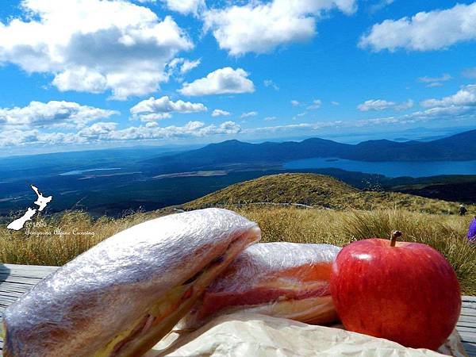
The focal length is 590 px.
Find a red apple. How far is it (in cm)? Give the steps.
Location: (396, 292)
Edge pixels: (332, 266), (458, 316)
Span in the image = sqrt((458 - 332)**2 + (316 - 266)**2) = 136 px
True span ~ 7.6 cm
Distance from the camera = focal length * true span / span in the image = 590 * 7.6 / 136 = 33.0 cm
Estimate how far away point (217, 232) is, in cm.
33.1
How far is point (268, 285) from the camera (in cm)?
35.1
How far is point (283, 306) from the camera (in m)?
0.354
